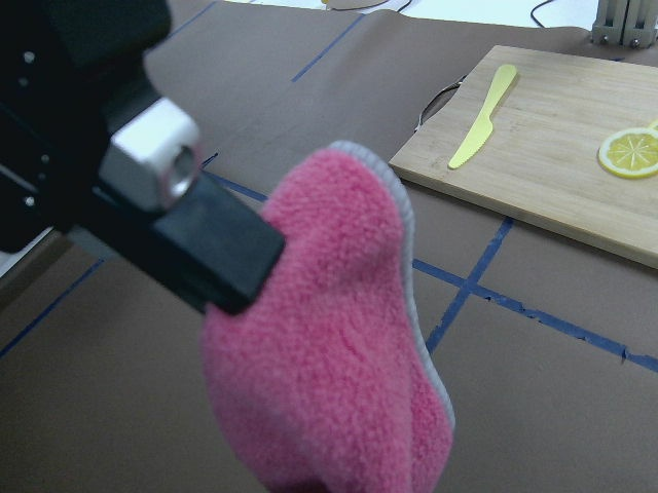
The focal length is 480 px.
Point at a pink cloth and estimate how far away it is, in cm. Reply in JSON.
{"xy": [330, 403], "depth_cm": 12.5}
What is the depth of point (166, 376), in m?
0.449
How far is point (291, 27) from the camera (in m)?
0.836
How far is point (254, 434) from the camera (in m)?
0.133
